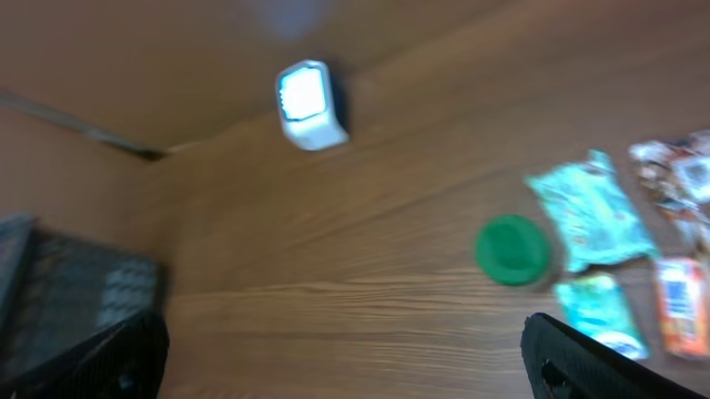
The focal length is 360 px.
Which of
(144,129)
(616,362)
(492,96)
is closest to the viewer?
(616,362)

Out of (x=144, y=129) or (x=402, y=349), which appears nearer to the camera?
(x=402, y=349)

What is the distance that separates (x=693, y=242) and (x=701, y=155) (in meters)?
0.077

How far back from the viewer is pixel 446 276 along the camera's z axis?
444mm

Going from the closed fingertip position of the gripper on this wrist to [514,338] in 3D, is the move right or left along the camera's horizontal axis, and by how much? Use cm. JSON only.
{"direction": "right", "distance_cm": 17.4}

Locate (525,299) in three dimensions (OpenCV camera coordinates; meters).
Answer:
(0.188, 0.110, 0.387)

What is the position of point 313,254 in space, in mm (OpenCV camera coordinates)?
(-61, 90, 575)

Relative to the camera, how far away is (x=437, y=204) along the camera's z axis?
0.481 m

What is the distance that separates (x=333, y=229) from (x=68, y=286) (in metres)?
0.462

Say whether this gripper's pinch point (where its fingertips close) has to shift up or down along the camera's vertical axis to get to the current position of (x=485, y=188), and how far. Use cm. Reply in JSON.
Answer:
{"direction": "up", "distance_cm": 4.6}

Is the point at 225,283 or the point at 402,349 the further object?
the point at 225,283

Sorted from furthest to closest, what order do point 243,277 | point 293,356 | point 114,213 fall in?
point 114,213 → point 243,277 → point 293,356

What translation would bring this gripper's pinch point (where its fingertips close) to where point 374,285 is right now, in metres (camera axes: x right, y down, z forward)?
(0.031, 0.086, 0.402)

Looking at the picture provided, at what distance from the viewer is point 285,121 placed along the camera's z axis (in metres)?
0.611

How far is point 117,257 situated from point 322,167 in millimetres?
439

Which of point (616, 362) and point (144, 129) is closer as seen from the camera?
point (616, 362)

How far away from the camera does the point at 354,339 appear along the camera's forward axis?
0.487 meters

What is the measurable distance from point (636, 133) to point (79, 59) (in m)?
0.892

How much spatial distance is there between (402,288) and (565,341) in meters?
0.404

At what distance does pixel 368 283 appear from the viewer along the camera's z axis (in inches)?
19.77

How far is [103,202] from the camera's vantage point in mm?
1034

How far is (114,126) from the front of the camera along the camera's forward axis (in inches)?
36.19

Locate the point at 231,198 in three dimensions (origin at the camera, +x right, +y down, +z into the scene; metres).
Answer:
(-0.250, 0.002, 0.748)

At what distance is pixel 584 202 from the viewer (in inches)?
14.28

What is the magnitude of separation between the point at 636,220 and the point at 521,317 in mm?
145

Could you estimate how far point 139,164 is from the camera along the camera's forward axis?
1078 millimetres

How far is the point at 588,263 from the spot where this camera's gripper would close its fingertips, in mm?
341
